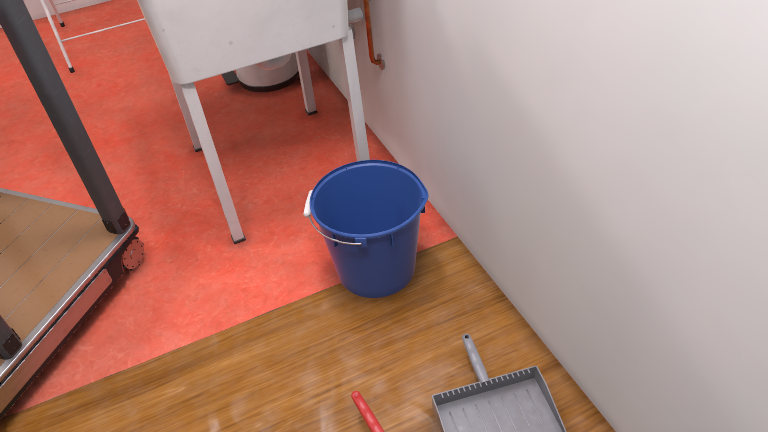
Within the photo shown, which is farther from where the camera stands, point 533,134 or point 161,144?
point 161,144

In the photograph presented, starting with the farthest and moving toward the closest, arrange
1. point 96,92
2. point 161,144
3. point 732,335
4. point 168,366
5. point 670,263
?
point 96,92 → point 161,144 → point 168,366 → point 670,263 → point 732,335

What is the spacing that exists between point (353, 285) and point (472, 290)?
12.04 inches

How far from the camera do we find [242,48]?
59.64 inches

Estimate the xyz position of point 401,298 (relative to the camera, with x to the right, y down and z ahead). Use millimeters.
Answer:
(45, 212, 1668)

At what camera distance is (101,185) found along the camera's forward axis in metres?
1.616

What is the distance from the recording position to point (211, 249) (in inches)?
73.07

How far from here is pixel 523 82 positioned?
121.5 cm

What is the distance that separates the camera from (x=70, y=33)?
2.953m

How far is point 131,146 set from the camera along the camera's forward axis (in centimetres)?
226.2

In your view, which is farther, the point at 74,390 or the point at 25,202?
the point at 25,202

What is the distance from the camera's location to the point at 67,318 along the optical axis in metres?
1.577

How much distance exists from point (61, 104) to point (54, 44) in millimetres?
1692

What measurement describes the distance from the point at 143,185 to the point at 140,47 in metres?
0.980

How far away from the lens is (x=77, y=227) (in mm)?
1756

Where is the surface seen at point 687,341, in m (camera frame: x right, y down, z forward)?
(0.483, 0.200, 1.034)

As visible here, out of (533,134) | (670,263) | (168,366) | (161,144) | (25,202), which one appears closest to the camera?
(670,263)

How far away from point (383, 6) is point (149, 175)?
96.8 cm

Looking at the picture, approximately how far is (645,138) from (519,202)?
45.9cm

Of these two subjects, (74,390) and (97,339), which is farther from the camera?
(97,339)

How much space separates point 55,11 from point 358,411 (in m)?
2.466

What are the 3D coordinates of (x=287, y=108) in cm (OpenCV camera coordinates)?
(-35.0, -39.0, 235.8)

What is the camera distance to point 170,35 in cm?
142.0
